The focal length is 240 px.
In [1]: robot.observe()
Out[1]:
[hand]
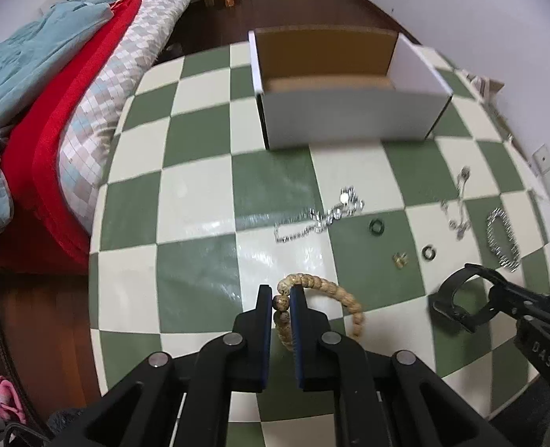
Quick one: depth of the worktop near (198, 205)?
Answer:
21.4 cm
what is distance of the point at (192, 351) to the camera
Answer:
16.9 cm
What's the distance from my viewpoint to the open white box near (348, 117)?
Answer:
19.4 cm
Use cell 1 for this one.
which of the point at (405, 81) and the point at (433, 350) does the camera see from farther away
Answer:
the point at (405, 81)
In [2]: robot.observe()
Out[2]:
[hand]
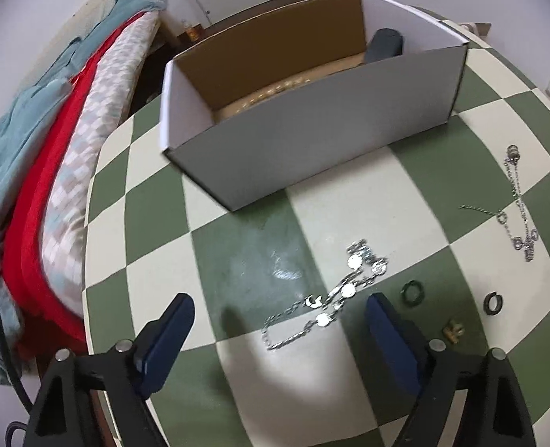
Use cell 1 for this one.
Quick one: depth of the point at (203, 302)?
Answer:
18.3 cm
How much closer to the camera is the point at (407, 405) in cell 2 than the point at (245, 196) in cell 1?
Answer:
12.5 cm
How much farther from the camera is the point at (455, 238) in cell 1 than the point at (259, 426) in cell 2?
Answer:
7.7 cm
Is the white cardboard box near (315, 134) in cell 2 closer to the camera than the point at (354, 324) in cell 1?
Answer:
yes
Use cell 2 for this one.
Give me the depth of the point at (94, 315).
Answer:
17.8 cm
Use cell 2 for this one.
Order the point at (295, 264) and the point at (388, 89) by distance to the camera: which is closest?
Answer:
the point at (388, 89)
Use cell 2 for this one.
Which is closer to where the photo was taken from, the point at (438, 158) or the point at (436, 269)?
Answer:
the point at (436, 269)
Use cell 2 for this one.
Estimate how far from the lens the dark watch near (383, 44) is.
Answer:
11.5 cm
